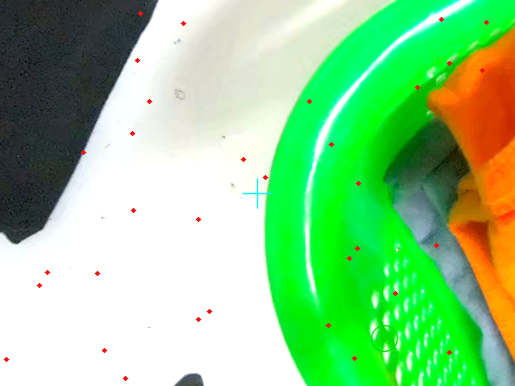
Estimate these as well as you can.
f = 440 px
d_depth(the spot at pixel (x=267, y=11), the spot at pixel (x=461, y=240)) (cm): 5.9
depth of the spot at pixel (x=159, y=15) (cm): 22.3
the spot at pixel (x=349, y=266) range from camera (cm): 12.6
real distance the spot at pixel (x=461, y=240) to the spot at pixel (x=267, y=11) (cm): 13.2
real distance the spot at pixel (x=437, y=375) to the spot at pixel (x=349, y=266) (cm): 5.6
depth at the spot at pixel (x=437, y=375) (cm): 14.5
